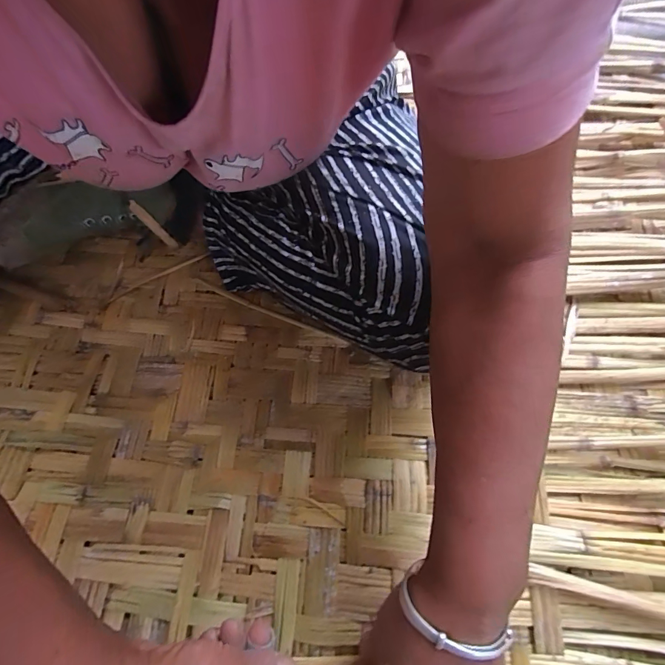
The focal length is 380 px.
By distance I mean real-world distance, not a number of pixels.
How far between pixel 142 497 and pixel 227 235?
0.263 m

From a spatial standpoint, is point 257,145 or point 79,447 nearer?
point 257,145

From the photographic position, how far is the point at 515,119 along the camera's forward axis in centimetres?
16.7

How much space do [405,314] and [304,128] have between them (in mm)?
154

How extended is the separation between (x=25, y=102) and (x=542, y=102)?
274 mm

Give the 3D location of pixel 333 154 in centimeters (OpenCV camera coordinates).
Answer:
(0.0, -15.5, 33.2)

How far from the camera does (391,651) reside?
0.239 m

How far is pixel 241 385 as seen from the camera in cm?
39.5

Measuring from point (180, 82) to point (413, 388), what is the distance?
0.324 metres

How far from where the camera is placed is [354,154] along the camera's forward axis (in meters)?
0.327

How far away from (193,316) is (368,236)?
22.6 cm

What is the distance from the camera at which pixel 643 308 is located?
0.404 m

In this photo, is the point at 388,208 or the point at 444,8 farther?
the point at 388,208

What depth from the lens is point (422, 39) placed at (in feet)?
0.536

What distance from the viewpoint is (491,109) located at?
0.165 meters

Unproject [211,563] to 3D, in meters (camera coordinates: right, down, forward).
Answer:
(-0.108, 0.205, 0.340)

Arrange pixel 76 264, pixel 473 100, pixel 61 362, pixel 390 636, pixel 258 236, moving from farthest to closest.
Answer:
pixel 76 264
pixel 61 362
pixel 258 236
pixel 390 636
pixel 473 100

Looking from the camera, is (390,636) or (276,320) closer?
(390,636)

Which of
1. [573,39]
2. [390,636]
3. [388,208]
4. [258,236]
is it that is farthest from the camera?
[258,236]

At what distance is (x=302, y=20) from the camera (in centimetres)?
18.9

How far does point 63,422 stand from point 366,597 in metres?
0.332

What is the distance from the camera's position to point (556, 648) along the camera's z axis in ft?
1.024

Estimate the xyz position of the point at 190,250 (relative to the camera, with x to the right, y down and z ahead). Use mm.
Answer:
(-169, -98, 453)
